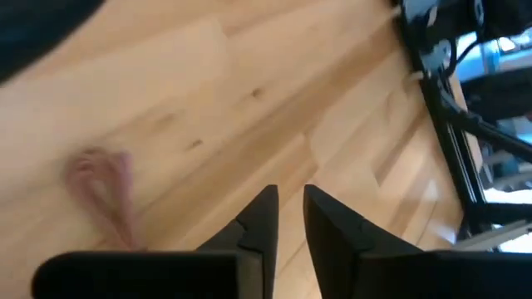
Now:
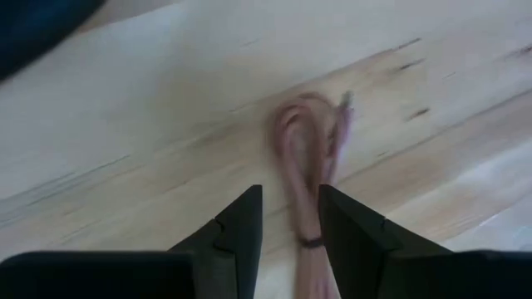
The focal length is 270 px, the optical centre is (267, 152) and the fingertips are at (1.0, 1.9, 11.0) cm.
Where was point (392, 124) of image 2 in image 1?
[174, 156]
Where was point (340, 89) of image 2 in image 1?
[121, 140]
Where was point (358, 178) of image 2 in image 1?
[152, 208]
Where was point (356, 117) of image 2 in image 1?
[135, 160]
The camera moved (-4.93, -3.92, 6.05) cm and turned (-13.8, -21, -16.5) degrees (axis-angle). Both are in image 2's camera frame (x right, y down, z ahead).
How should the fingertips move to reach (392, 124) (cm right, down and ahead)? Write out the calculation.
In image 1: (174, 156)
Lens distortion: small
With the camera's turn undone = (174, 156) rotated by (13.8, 21, 16.5) degrees = (286, 79)
Disparity in x = 286 − 392 = -106 px
Pixels from centre = 286 − 267 = 19 px
Depth = (focal length × move right − pixels from centre × move ahead) / disparity = (270 × (-4.93) − 19 × 6.05) / (-106) = (-1331.1 − 114.95) / (-106) = -1446.05 / (-106) = 13.6 cm
Right of the camera = (x − centre x) × depth / focal length = (392 − 267) × 13.6 / 270 = 6.3 cm
Down from the camera = (y − centre y) × depth / focal length = (124 − 152) × 13.6 / 270 = -1.4 cm
Offset = (right, down, depth) − fingertips = (6.3, -1.4, 13.6) − (1.0, 1.9, 11.0) = (5.3, -3.3, 2.6) cm
Between the fingers? no
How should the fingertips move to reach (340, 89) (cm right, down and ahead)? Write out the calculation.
In image 1: (121, 140)
Lens distortion: small
With the camera's turn undone = (121, 140) rotated by (13.8, 21, 16.5) degrees = (244, 53)
Disparity in x = 244 − 340 = -96 px
Pixels from centre = 244 − 267 = -23 px
Depth = (focal length × move right − pixels from centre × move ahead) / disparity = (270 × (-4.93) − (-23) × 6.05) / (-96) = (-1331.1 − (-139.15)) / (-96) = -1191.95 / (-96) = 12.4 cm
Right of the camera = (x − centre x) × depth / focal length = (340 − 267) × 12.4 / 270 = 3.4 cm
Down from the camera = (y − centre y) × depth / focal length = (89 − 152) × 12.4 / 270 = -2.9 cm
Offset = (right, down, depth) − fingertips = (3.4, -2.9, 12.4) − (1.0, 1.9, 11.0) = (2.4, -4.8, 1.4) cm
Between the fingers? no
